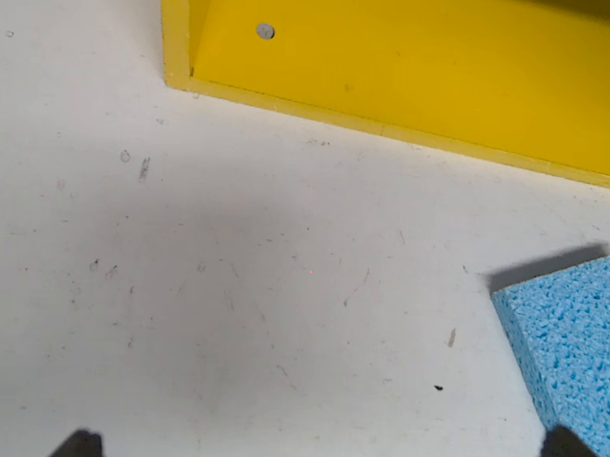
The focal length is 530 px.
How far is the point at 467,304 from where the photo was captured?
10.14 inches

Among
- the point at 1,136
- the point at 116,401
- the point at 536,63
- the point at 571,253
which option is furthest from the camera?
the point at 536,63

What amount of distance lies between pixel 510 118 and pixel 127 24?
0.686ft

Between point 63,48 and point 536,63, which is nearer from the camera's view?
point 63,48

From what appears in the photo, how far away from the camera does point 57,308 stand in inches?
8.78

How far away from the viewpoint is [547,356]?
0.794 feet

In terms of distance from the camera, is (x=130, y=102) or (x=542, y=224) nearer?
(x=130, y=102)

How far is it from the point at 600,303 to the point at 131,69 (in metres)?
0.249

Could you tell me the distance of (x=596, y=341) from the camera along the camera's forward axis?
0.248 meters

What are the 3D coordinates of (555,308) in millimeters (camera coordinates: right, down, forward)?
(115, 33, 250)

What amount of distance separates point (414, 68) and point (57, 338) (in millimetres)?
208

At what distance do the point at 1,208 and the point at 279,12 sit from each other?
15.8cm

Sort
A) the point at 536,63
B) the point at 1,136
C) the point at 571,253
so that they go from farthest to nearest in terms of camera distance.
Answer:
the point at 536,63 > the point at 571,253 > the point at 1,136

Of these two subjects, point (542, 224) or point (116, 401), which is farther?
point (542, 224)

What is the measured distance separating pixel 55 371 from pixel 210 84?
132 mm

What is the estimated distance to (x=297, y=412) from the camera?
0.229 meters

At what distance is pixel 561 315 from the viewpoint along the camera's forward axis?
249mm

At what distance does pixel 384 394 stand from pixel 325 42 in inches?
6.44

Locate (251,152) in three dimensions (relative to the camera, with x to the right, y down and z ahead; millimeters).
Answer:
(-26, -36, 260)

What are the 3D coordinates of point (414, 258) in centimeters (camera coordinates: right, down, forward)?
(5.3, 1.2, 26.0)

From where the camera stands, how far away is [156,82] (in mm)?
260

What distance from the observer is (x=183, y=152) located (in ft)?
0.829

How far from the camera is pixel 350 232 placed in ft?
0.845
